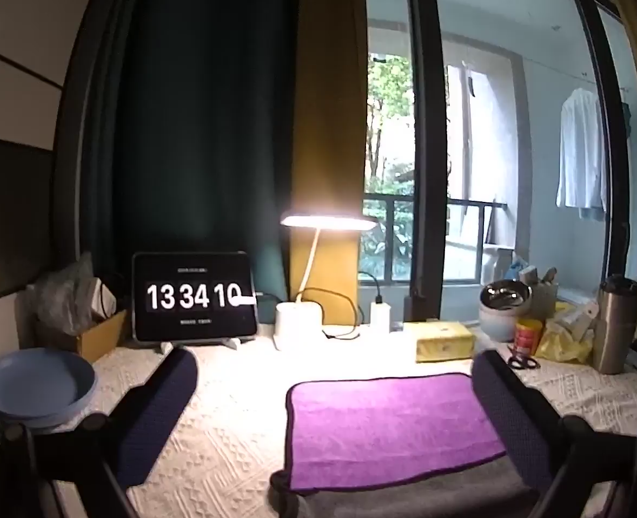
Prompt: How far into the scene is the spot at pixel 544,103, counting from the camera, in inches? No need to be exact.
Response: around 76in

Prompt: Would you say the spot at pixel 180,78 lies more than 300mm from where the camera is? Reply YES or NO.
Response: YES

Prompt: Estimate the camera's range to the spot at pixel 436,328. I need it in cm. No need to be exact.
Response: around 60cm

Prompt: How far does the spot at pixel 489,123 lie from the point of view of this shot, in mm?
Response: around 2307mm

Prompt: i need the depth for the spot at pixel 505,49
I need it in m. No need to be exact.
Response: around 1.96m

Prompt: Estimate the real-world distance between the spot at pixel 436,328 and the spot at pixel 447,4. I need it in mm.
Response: around 2590mm

